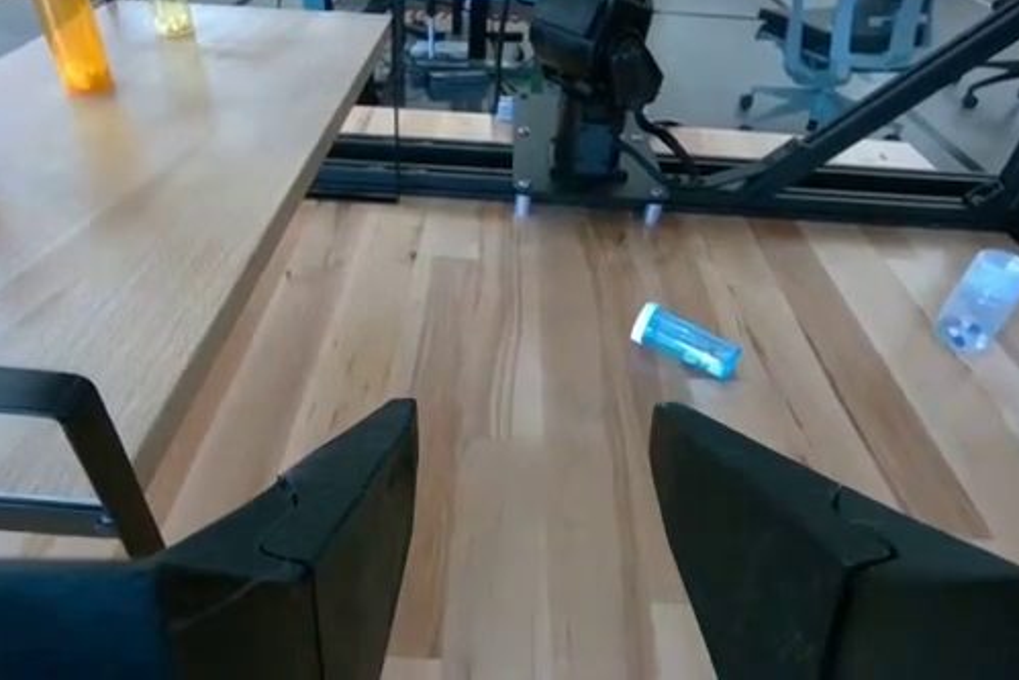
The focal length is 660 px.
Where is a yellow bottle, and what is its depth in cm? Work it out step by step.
Position in the image: (84, 78)
Edge pixels: (44, 29), (93, 9)
Apparent size = sqrt((93 - 44)^2 + (29 - 9)^2) = 53 px
Actual size: about 2.4 cm
Depth = focal length * actual size / apparent size = 660 * 2.4 / 53 = 29.9 cm
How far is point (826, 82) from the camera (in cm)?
262.2
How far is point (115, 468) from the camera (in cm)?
13.9
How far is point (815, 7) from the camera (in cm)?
266.0
